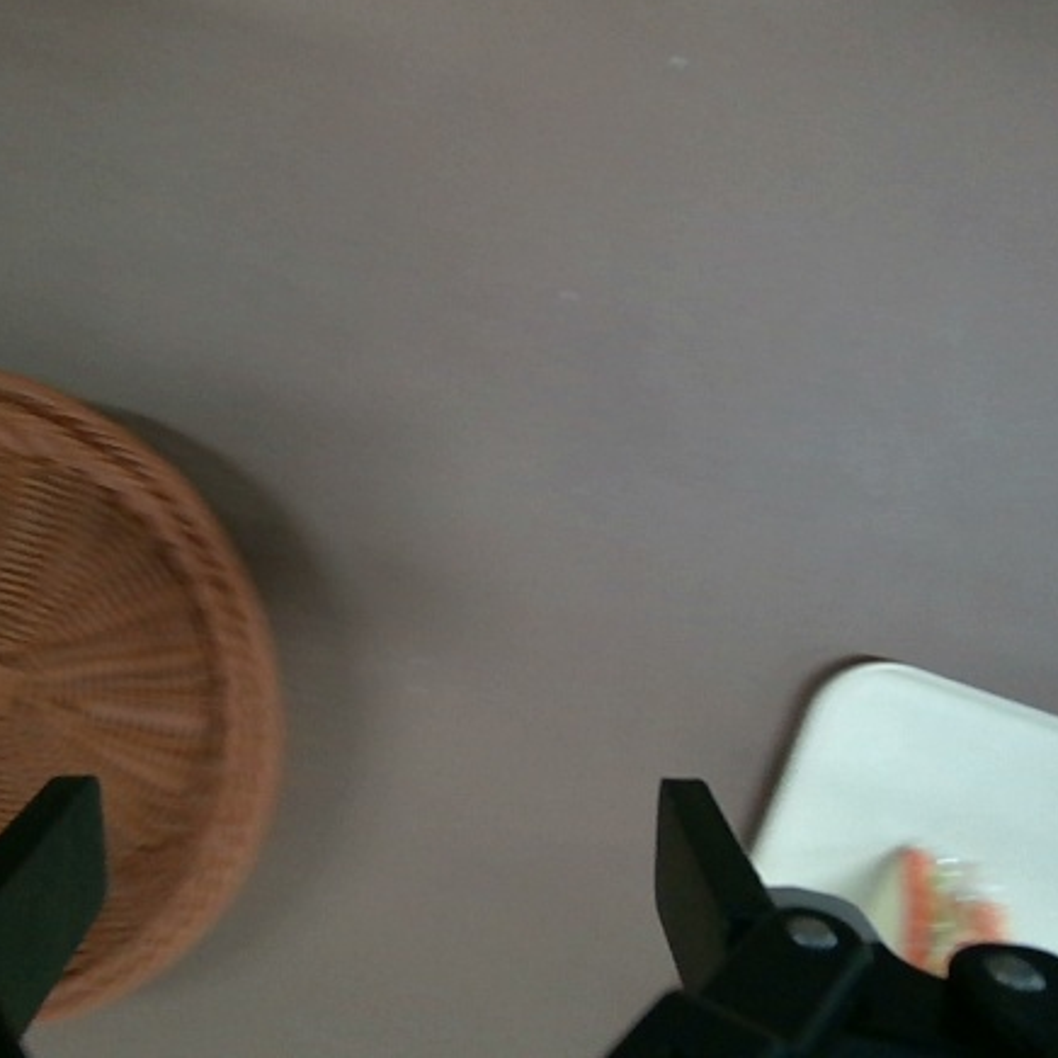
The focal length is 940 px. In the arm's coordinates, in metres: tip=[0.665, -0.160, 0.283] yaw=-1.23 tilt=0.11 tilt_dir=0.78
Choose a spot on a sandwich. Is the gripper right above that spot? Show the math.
Sandwich: pixel (937, 899)
Going straight down, the gripper lands at: (457, 561)
Gap right in the picture ~ 0.218 m
Gap up in the picture ~ -0.156 m
Picture right, in the arm's axes = (cos(yaw), sin(yaw)) = (cos(-1.23), sin(-1.23)) = (0.334, -0.942)
Picture up, in the arm's axes = (-sin(yaw), cos(yaw)) = (0.942, 0.334)
Move = gap right * picture right + gap up * picture up = 0.218 * (0.334, -0.942) + (-0.156) * (0.942, 0.334) = (-0.074, -0.257) m
New position = tip + move = (0.665, -0.160) + (-0.074, -0.257) = (0.591, -0.417) m
Distance to move = sqrt((-0.074)**2 + (-0.257)**2) = 0.267 m
Lined up (within 0.02 m)? 0.267 >= 0.02, so no
